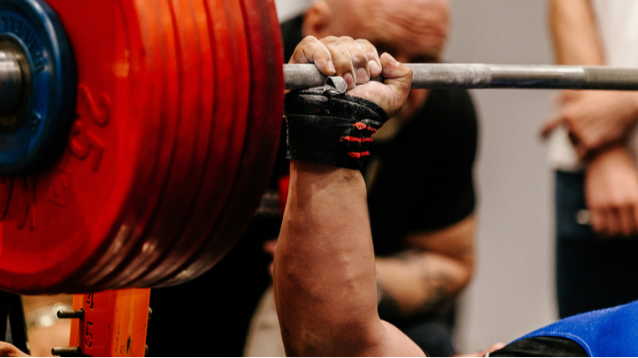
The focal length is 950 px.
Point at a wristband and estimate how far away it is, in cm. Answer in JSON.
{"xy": [331, 125], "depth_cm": 92.1}
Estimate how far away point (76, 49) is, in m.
0.835
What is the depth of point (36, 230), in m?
0.858
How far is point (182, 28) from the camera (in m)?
0.809
